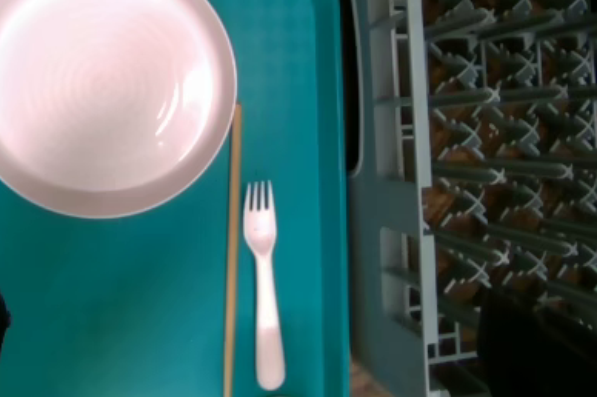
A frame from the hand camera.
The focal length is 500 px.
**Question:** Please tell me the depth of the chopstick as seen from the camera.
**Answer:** 37.6 cm.

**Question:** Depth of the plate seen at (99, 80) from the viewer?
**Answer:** 36.0 cm.

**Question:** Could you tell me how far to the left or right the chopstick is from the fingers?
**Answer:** 0.5 cm to the left.

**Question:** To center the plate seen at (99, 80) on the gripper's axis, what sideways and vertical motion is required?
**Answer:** 10.3 cm to the left and 5.6 cm down.

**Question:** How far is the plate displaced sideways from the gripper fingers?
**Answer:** 10.3 cm to the left.

